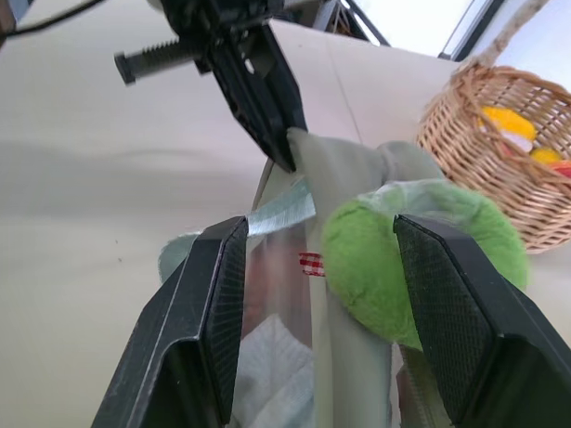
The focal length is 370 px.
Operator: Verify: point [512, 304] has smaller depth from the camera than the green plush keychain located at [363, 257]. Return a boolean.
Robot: True
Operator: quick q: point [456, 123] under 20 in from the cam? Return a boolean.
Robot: True
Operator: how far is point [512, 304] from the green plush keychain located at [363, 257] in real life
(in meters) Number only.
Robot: 0.046
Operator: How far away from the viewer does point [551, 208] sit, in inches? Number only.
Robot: 13.1
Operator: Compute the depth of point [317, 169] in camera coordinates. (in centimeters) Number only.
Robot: 15.7
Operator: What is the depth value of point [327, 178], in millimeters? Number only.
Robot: 151
